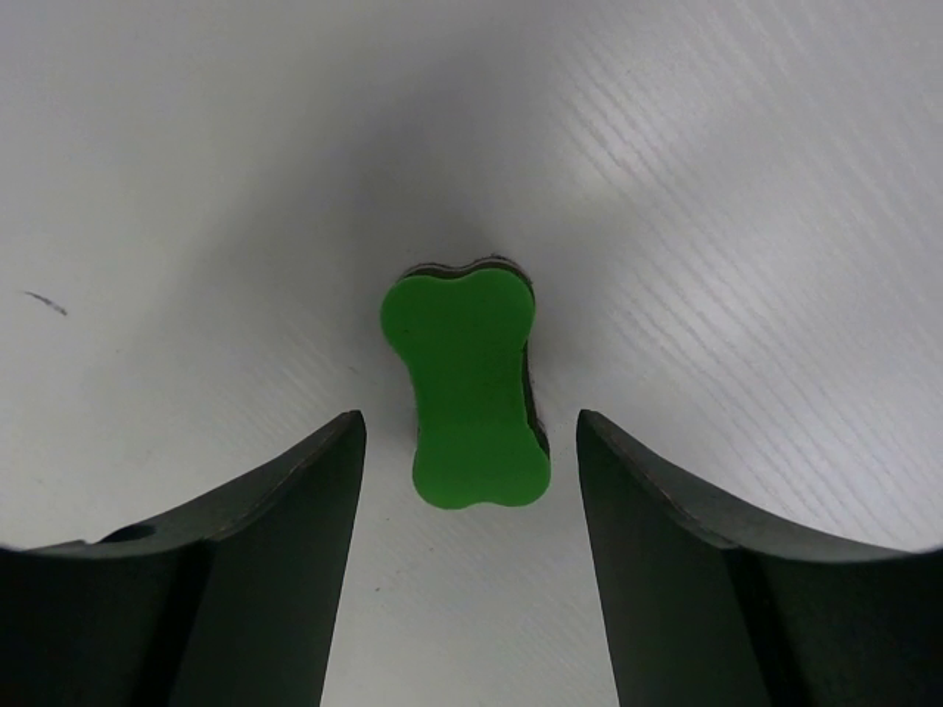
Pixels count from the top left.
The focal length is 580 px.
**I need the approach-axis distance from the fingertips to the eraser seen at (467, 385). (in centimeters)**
1.4 cm

